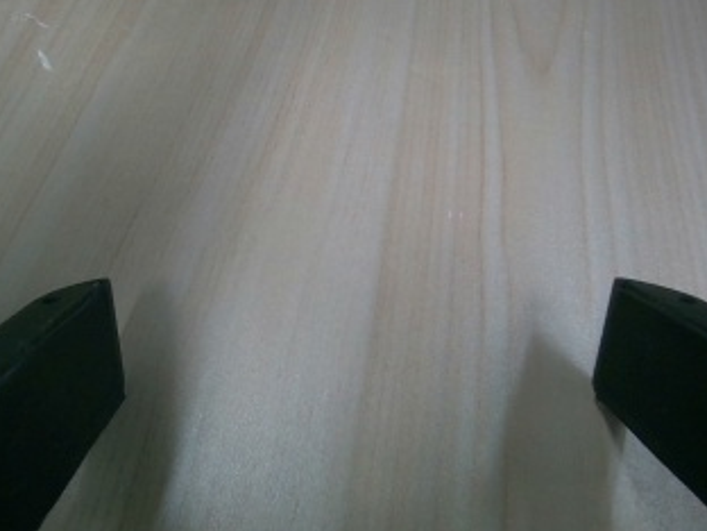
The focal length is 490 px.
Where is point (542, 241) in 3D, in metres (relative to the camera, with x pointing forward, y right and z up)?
(0.117, 0.043, 0.005)

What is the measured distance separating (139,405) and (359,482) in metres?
0.045

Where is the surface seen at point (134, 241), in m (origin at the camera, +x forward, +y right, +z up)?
(0.108, -0.050, 0.005)

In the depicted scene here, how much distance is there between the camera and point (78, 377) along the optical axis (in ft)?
0.222

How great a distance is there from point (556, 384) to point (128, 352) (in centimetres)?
8.7

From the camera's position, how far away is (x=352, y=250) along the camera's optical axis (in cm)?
11.2

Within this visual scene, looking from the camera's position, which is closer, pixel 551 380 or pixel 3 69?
pixel 551 380

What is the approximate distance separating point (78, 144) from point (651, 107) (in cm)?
15.2

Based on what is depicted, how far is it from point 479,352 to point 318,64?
89mm

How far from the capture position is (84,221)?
10.9 cm

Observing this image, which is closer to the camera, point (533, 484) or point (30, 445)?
point (30, 445)

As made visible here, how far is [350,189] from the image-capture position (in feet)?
0.392

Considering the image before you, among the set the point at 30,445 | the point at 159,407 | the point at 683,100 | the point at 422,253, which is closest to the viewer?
the point at 30,445

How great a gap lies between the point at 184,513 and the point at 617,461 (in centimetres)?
8.0

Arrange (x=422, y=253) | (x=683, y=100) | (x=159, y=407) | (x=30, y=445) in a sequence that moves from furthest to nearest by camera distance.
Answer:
(x=683, y=100)
(x=422, y=253)
(x=159, y=407)
(x=30, y=445)

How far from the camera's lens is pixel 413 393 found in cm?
9.9

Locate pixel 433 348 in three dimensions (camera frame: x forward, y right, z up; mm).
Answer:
(103, 16, -17)

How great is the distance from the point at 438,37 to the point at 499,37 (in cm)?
1.8

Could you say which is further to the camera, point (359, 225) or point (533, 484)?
point (359, 225)

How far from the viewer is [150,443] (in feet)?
0.293

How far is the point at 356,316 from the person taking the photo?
0.105 m

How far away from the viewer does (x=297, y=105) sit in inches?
5.13

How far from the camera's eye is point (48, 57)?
131 millimetres
